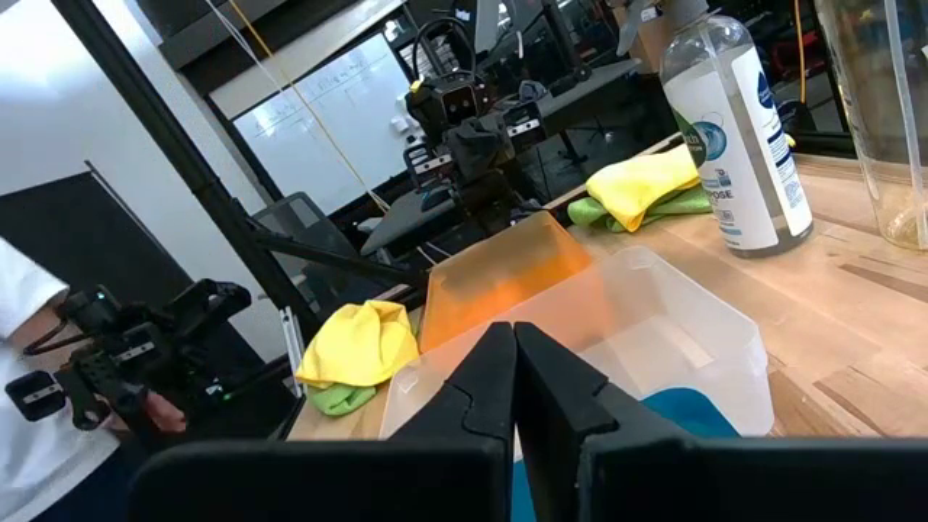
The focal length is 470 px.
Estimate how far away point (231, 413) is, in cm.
84.9
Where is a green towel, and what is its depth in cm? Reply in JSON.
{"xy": [340, 399], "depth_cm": 58.3}
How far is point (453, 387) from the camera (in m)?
0.072
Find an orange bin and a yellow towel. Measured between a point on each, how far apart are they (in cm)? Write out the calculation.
Orange bin: at (516, 263), depth: about 59.3 cm
Yellow towel: at (363, 347), depth: about 60.6 cm
Difference in the image plane: about 22.5 cm
Depth difference = 60.6 - 59.3 = 1.3 cm
Total distance = sqrt(difference in the image plane^2 + depth difference^2) = sqrt(22.5^2 + 1.3^2) = 22.5 cm
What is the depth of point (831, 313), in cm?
32.6
